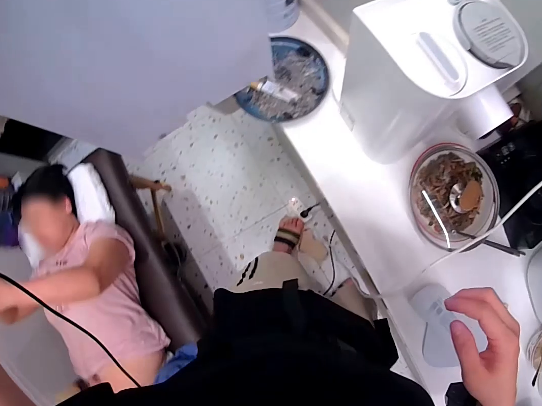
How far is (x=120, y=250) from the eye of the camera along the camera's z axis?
2.696ft

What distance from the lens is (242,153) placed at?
151.2cm

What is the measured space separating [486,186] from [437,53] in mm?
408

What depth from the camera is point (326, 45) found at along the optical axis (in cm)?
64.2

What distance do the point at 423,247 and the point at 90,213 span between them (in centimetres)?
94.1

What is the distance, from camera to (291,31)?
645 millimetres

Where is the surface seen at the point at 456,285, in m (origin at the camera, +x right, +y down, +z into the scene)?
(0.406, 0.179, 0.579)

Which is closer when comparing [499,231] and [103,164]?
[499,231]

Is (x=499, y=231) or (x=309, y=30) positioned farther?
(x=309, y=30)

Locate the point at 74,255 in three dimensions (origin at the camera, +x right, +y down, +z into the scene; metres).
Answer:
(-0.575, 0.152, 0.775)

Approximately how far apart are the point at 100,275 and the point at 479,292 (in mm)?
774

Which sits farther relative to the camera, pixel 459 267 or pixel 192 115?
pixel 192 115

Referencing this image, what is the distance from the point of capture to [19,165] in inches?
62.21

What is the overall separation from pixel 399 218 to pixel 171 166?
4.205 feet

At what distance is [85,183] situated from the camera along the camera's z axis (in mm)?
905

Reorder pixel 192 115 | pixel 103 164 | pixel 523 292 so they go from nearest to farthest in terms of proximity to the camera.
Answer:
pixel 523 292 < pixel 103 164 < pixel 192 115

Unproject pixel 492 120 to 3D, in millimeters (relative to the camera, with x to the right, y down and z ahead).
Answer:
(267, -100, 298)

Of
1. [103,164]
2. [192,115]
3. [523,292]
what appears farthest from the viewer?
[192,115]

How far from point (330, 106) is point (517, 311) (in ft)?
2.157

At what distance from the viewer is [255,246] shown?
1.451 meters

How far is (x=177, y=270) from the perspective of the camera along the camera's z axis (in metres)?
0.963

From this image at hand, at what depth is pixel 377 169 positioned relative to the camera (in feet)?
1.986

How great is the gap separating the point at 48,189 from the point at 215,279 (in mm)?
896
